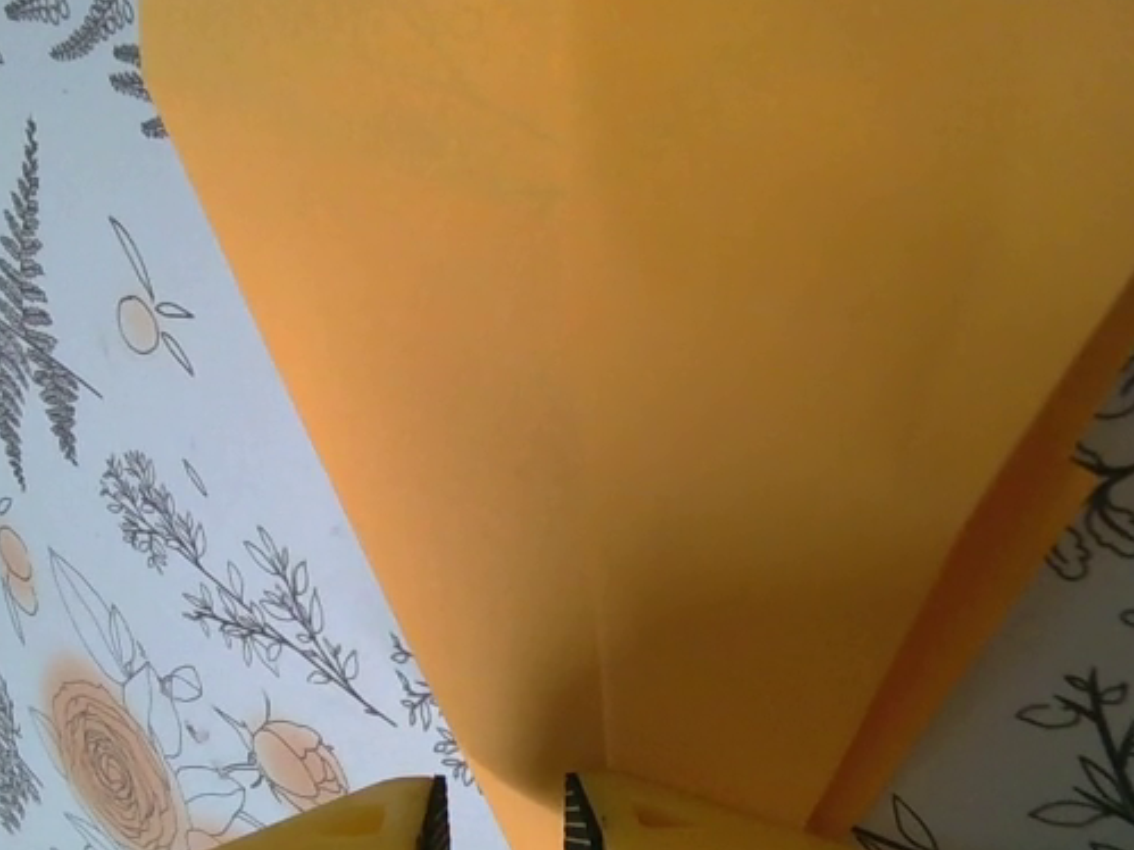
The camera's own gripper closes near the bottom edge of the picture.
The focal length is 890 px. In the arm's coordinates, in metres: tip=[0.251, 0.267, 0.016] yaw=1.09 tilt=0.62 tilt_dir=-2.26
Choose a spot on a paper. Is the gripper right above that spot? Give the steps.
Paper: at (721, 344)
Where the gripper would land: (541, 784)
Offset right in the image ~ 0.019 m
Offset up in the image ~ 0.050 m
Image right, in the arm's axes = (cos(yaw), sin(yaw)) = (cos(1.09), sin(1.09)) = (0.462, 0.887)
Image up, in the arm's axes = (-sin(yaw), cos(yaw)) = (-0.887, 0.462)
Move = offset right * image right + offset up * image up = 0.019 * (0.462, 0.887) + 0.050 * (-0.887, 0.462) = (-0.036, 0.040) m
Goal = tip + move = (0.251, 0.267) + (-0.036, 0.040) = (0.215, 0.307) m
Distance to move = sqrt((-0.036)**2 + 0.040**2) = 0.054 m
Lined up (within 0.02 m)? 0.054 >= 0.02, so no
